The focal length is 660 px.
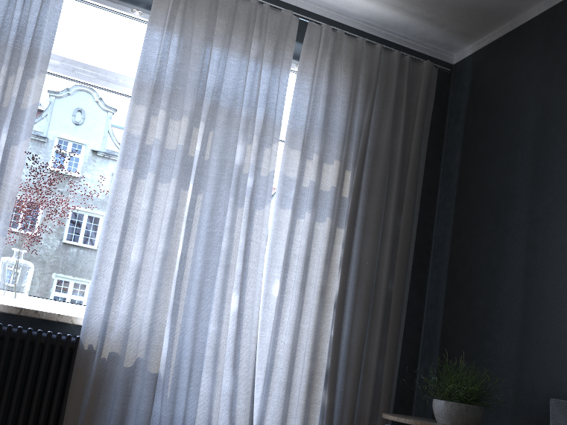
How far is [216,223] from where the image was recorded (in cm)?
351

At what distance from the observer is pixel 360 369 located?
146 inches

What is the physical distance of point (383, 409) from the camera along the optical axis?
3722 mm

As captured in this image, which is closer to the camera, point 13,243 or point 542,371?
point 542,371

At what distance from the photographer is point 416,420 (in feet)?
9.68

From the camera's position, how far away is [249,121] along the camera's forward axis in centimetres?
367

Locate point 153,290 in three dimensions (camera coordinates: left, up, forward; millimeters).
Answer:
(671, -403, 3374)

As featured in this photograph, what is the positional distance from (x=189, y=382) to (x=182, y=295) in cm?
45

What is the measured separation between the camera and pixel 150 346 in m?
3.29

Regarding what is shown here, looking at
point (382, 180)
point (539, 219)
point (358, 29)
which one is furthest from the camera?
point (358, 29)

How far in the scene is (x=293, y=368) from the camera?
11.7ft

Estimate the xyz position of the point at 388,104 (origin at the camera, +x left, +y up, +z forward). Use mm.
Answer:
(-641, 658, 4082)

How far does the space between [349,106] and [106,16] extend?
152cm

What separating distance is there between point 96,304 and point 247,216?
0.93m

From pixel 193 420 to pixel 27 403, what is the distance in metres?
0.82

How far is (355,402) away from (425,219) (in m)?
1.31

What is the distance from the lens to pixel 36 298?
349 centimetres

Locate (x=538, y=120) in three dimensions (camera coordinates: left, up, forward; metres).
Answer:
(-1.39, 0.50, 3.64)

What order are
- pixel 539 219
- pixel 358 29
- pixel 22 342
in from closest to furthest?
1. pixel 22 342
2. pixel 539 219
3. pixel 358 29

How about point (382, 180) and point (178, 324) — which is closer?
point (178, 324)

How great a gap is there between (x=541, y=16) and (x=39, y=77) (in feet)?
9.10

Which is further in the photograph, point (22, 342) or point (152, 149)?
point (152, 149)

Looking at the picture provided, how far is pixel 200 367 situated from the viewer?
3.33 meters
